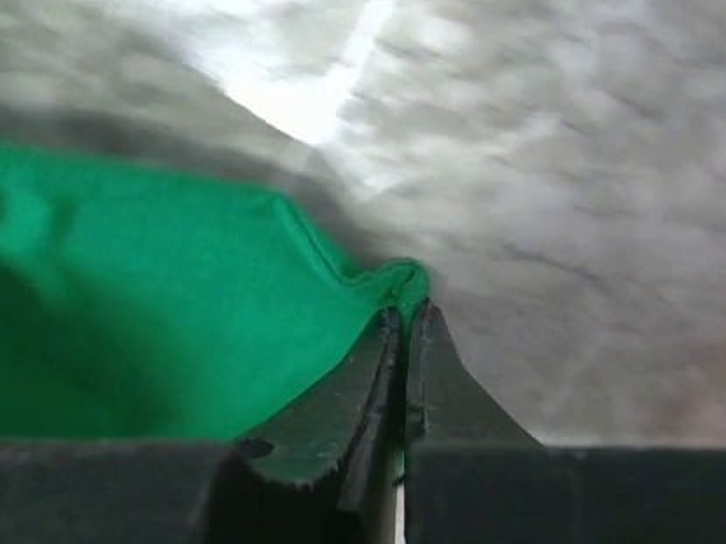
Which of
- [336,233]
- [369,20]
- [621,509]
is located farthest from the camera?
[336,233]

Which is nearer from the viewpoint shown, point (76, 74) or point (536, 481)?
point (536, 481)

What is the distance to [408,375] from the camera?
10.7 cm

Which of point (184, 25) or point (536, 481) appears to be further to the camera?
point (184, 25)

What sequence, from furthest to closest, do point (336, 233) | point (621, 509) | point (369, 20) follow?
point (336, 233), point (369, 20), point (621, 509)

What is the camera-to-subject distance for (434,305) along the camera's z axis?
0.15 m

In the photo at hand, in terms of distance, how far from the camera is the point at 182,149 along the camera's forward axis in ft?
0.46

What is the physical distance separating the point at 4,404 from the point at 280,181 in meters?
0.08

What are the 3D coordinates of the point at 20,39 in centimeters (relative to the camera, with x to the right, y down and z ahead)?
(-6.5, -4.4, 13.5)

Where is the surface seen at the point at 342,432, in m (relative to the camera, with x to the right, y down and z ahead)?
(-0.002, 0.019, 0.083)

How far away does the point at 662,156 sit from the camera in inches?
5.09

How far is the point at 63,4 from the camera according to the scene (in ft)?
0.43

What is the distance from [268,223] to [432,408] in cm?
6.6

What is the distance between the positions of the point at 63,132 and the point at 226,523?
4.92 inches

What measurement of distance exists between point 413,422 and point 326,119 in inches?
2.72

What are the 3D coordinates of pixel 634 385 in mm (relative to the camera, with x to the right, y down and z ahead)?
(62, 26, 154)

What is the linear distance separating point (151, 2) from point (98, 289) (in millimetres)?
64

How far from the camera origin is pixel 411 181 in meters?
0.14

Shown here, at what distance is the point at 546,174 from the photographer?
0.439 ft

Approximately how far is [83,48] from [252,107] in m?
0.03

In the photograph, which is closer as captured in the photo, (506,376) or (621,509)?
(621,509)

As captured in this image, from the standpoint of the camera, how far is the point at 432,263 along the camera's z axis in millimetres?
146

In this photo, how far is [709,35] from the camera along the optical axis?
0.12 metres
